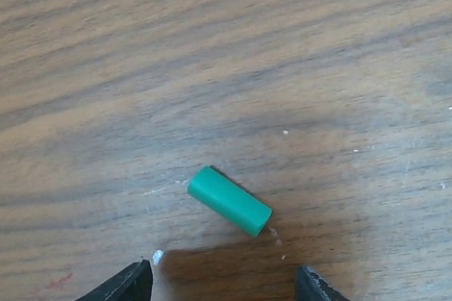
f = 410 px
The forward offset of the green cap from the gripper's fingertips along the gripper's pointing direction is 0.02 m.
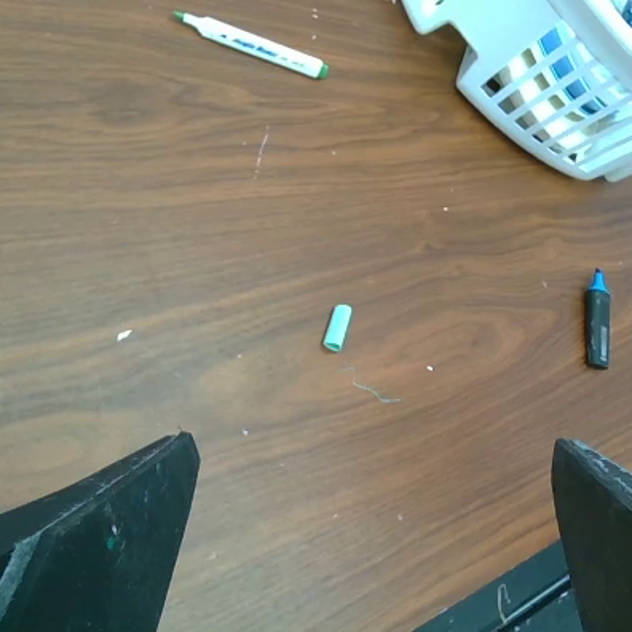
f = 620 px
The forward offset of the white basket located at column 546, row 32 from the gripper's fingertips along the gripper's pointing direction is 0.43 m.
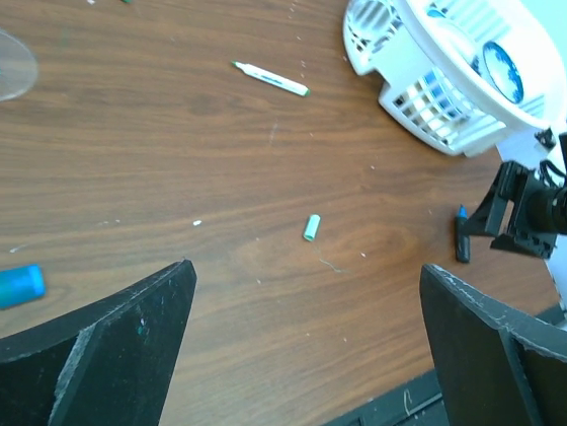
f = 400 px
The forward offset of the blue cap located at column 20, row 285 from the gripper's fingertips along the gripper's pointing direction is 0.07 m.
